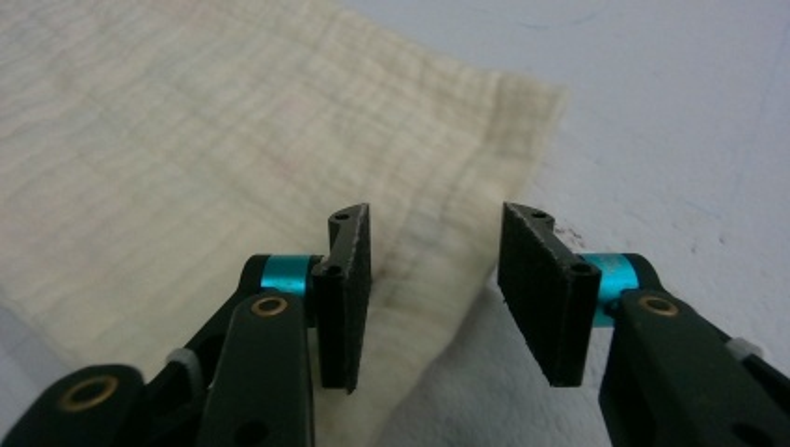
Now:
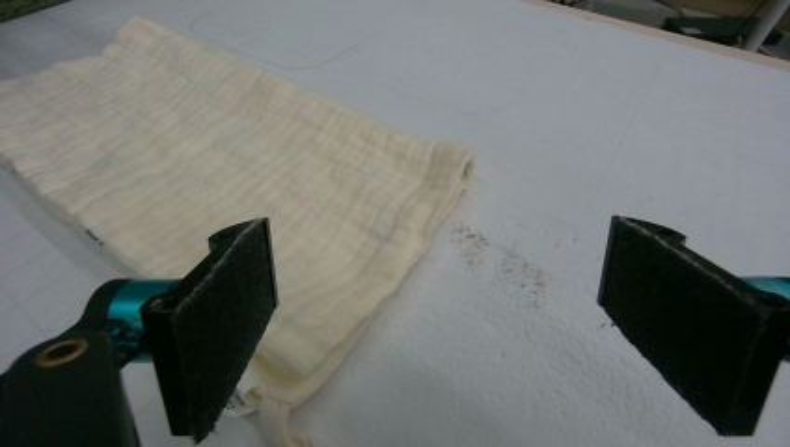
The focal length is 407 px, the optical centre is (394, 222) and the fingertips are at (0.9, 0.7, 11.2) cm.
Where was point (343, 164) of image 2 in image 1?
[354, 108]
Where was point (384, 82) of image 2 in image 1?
out of view
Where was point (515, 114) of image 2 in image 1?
[608, 30]
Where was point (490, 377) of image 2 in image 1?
out of view
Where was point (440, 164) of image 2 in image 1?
[511, 113]
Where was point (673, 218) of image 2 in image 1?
out of view
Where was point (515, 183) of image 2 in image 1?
[619, 141]
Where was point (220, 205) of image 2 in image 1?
[154, 178]
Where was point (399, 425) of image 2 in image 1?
out of view
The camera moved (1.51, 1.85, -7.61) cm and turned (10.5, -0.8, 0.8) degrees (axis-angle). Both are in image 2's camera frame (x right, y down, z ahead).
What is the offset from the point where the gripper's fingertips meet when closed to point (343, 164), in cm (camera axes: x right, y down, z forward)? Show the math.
Same point in image 1: (354, 108)
Lens distortion: small
With the camera's turn undone = (354, 108) rotated by (-10.5, 0.8, -0.8) degrees = (360, 186)
Shift in y = 186 − 164 = 22 px
Pixels from centre = 186 − 222 = -36 px
Depth = (focal length × move down − pixels from centre × move ahead) / shift = (407 × 1.85 − (-36) × (-7.61)) / 22 = (752.95 − 273.96) / 22 = 478.99 / 22 = 21.8 cm
Right of the camera = (x − centre x) × depth / focal length = (343 − 394) × 21.8 / 407 = -2.7 cm
Down from the camera = (y − centre y) × depth / focal length = (164 − 222) × 21.8 / 407 = -3.1 cm
From the fingertips = (right, down, depth) − fingertips = (-2.7, -3.1, 21.8) − (0.9, 0.7, 11.2) = (-3.6, -3.8, 10.6) cm
Between the fingers? no
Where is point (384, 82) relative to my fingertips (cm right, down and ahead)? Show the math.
Same point in image 1: out of view, so can't triangulate
Depth by eye ≈ 28.2 cm
Right of the camera = (x − centre x) × depth / focal length = (384 − 394) × 28.2 / 407 = -0.7 cm
Down from the camera = (y − centre y) × depth / focal length = (82 − 222) × 28.2 / 407 = -9.7 cm
From the fingertips = (right, down, depth) − fingertips = (-0.7, -9.7, 28.2) − (0.9, 0.7, 11.2) = (-1.6, -10.4, 17.0) cm
Between the fingers? no
